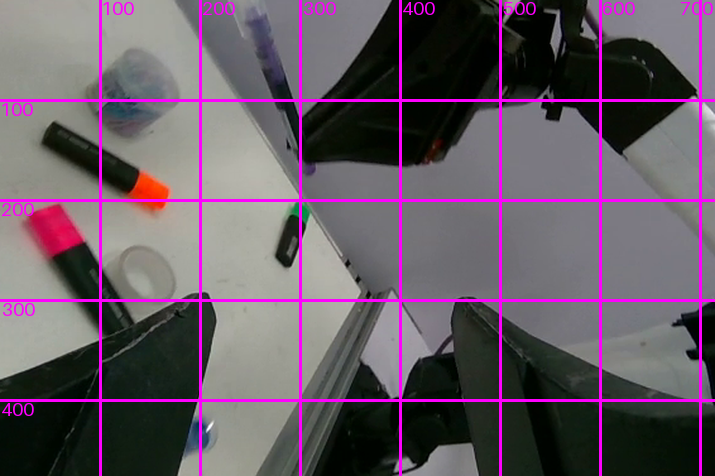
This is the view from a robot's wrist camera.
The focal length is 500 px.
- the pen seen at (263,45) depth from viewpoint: 20.2 cm
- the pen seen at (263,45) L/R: left
